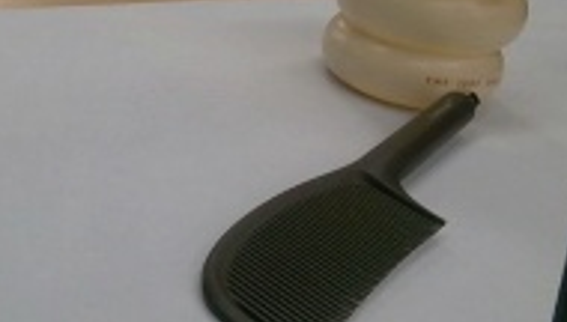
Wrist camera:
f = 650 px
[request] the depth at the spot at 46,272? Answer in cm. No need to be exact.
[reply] 20 centimetres from the camera.
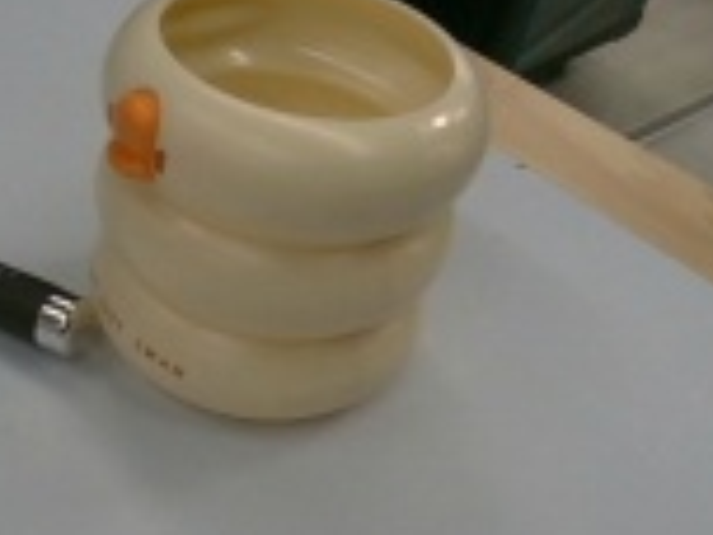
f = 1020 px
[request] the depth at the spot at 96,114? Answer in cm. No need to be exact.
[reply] 41 centimetres from the camera.
